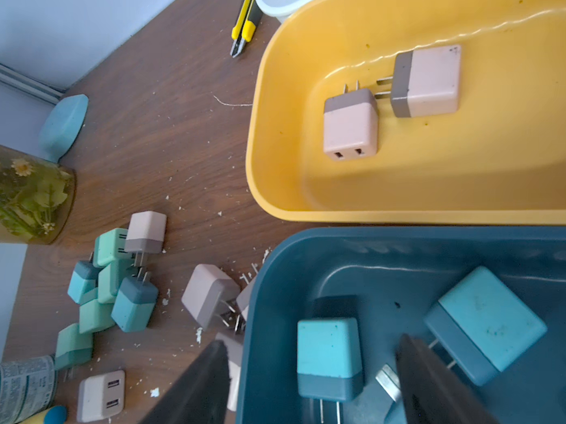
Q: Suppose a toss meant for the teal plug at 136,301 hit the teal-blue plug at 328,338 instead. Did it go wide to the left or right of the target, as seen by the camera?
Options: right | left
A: right
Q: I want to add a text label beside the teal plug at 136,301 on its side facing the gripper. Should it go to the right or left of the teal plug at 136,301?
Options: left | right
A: right
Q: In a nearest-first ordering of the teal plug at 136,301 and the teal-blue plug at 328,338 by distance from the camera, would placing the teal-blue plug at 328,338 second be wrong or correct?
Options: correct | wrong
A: wrong
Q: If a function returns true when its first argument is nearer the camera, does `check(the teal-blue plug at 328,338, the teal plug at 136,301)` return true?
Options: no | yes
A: yes
